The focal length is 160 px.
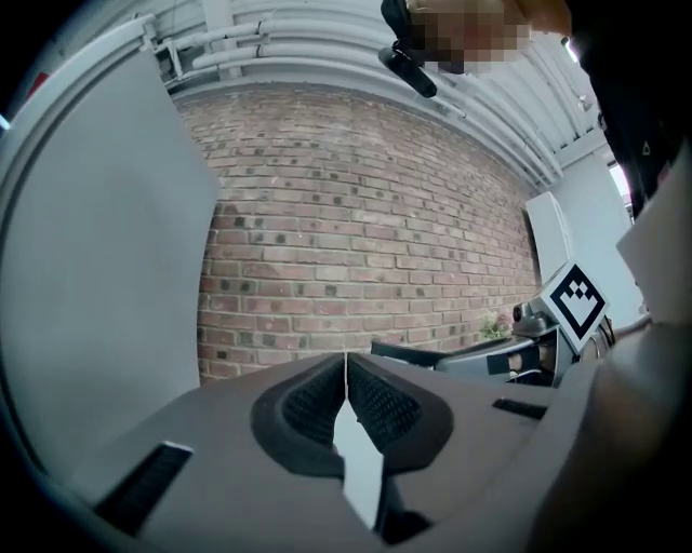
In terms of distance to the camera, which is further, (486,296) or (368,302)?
(486,296)

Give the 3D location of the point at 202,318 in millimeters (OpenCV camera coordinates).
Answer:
(-516, 157, 463)

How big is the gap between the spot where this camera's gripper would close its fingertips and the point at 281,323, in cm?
49.1

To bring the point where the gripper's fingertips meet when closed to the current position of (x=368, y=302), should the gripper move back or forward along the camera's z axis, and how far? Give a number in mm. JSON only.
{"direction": "forward", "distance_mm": 495}

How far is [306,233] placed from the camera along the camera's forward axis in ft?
1.938

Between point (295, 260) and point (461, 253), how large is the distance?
806 millimetres

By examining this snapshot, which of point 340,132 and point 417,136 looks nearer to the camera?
point 340,132

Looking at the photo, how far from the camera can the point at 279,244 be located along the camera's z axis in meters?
0.563

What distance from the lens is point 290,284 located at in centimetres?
55.1

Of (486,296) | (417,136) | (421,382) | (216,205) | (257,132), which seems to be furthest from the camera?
(417,136)

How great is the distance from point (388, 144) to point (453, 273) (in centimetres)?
79.0

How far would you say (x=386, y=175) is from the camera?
2.355 ft

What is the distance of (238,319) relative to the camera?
1.623 feet

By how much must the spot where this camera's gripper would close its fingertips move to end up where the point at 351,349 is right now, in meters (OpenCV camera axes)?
(0.009, 0.222, 0.456)

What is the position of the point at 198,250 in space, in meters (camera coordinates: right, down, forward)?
(-0.460, -0.075, 0.401)

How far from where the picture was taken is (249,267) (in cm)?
52.8

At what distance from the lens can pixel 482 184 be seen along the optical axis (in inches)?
36.82

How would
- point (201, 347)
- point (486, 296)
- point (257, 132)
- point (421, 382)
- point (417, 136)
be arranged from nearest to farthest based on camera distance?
1. point (421, 382)
2. point (201, 347)
3. point (257, 132)
4. point (486, 296)
5. point (417, 136)

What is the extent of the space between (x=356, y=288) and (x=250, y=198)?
0.552 metres

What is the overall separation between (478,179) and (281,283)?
4.828 ft

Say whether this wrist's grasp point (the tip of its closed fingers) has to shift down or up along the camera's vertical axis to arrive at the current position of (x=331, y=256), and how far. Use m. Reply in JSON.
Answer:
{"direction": "up", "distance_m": 0.119}

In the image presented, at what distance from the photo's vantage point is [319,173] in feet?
2.102

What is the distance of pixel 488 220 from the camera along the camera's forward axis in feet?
2.852

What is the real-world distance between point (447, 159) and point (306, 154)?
92.2 centimetres

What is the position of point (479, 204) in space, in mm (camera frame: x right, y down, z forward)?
(886, -468, 871)

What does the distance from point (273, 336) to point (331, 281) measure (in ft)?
0.926

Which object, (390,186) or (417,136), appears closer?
(390,186)
